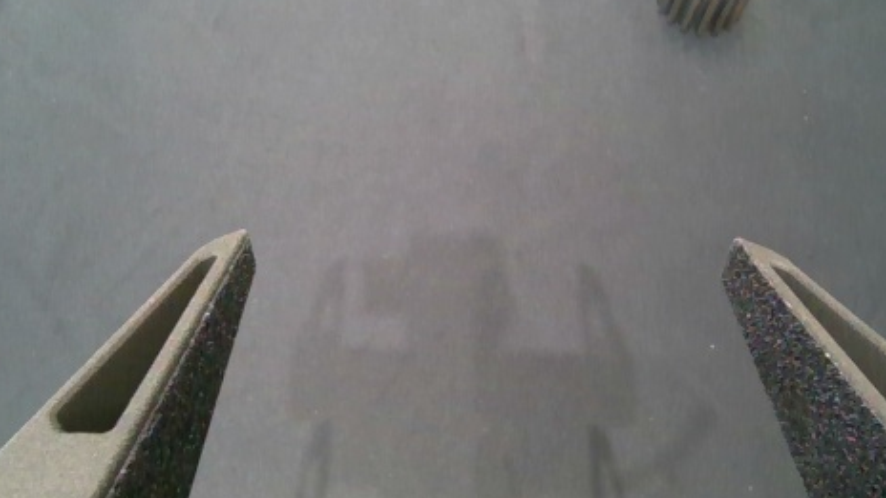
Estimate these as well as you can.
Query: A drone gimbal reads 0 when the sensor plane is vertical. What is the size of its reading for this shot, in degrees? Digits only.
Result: 64
